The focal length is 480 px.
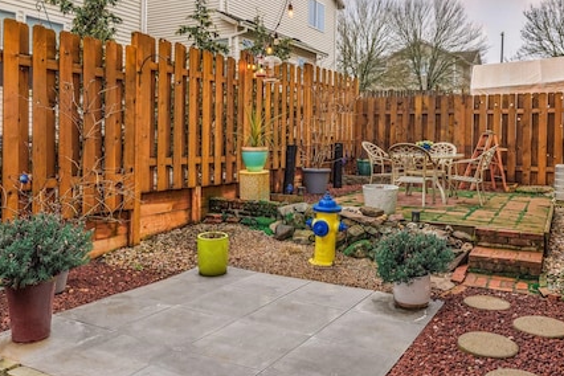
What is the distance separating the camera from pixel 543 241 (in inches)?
177

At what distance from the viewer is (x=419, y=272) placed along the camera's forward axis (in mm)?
3252

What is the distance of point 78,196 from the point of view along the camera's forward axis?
4377 millimetres

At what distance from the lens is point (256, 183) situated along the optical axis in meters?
6.32

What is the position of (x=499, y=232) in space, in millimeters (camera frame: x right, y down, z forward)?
(2119, 426, 4648)

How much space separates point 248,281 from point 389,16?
66.3 feet

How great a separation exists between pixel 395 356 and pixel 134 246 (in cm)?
319

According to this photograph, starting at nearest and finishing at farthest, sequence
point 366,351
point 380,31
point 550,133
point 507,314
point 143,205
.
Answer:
point 366,351, point 507,314, point 143,205, point 550,133, point 380,31

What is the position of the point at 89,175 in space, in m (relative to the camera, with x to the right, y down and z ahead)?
(-1.77, -0.12, 4.49)

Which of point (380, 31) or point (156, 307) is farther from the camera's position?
point (380, 31)

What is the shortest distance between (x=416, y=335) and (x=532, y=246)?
7.09ft

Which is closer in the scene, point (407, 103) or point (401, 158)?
point (401, 158)

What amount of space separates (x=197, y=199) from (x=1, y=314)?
280 centimetres

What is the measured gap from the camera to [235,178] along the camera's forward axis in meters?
6.44

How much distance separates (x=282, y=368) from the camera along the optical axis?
2.57 metres

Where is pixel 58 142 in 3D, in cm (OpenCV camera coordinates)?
(-193, -40, 421)

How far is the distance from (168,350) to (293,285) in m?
1.42

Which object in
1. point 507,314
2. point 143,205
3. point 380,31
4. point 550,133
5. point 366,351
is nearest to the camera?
point 366,351

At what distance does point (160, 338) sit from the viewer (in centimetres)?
296

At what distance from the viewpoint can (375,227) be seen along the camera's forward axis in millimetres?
5100

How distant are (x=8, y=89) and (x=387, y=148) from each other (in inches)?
304

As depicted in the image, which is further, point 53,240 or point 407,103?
point 407,103

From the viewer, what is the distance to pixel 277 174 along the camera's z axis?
24.7 feet
